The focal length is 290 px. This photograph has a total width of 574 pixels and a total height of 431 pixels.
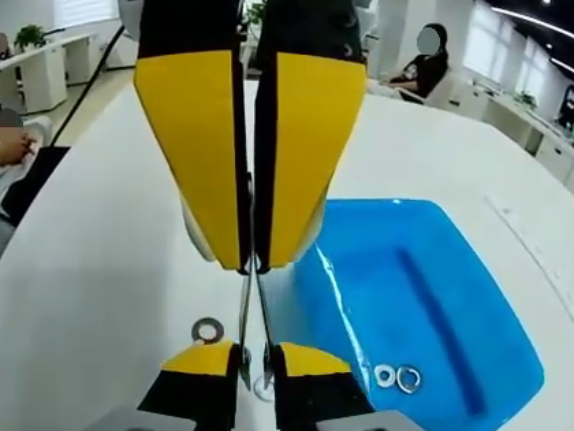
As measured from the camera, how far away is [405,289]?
205 millimetres

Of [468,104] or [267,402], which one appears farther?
[468,104]

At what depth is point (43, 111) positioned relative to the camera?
224.2 centimetres

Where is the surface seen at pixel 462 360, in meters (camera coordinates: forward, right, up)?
(0.156, 0.125, -0.100)

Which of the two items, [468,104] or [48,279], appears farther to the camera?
[468,104]

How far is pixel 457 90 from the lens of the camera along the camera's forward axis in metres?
3.065

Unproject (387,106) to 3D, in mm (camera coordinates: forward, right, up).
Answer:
(625, 243, 257)

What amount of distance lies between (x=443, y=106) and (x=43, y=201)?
4.330 metres

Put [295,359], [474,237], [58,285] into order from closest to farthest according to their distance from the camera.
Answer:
[295,359], [58,285], [474,237]

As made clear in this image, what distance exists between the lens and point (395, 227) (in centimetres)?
21.8

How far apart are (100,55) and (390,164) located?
4529 mm

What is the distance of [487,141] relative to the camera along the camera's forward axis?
0.626 metres

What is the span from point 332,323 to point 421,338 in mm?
84

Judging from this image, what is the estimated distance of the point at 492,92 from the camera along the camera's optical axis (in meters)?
2.362

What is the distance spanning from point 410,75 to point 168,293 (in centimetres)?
234.8

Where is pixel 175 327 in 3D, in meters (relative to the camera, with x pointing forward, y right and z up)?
(0.155, -0.065, -0.068)

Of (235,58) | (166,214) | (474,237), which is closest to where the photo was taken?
(235,58)

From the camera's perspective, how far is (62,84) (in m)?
2.353

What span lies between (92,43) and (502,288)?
4.484 meters

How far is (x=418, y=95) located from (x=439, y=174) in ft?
6.482

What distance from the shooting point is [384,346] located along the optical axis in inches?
6.47

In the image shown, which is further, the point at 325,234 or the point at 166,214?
the point at 166,214

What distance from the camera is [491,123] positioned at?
229.0cm
